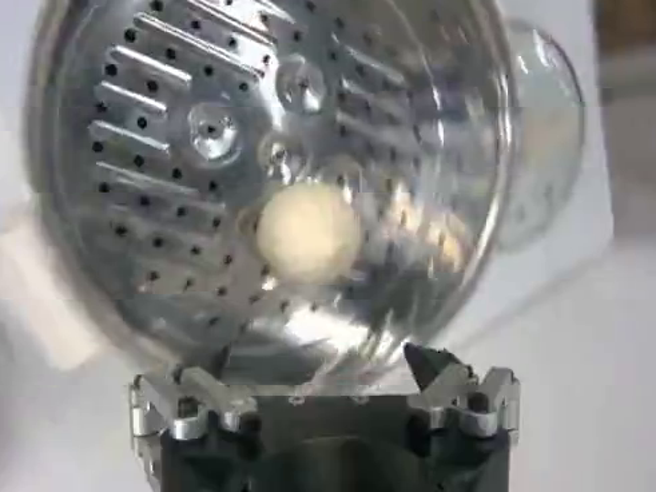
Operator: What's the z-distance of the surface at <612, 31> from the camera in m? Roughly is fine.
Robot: 1.42 m
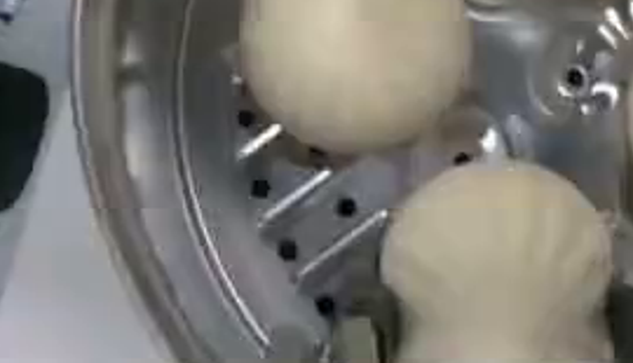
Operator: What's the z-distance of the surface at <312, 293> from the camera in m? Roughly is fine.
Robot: 0.27 m
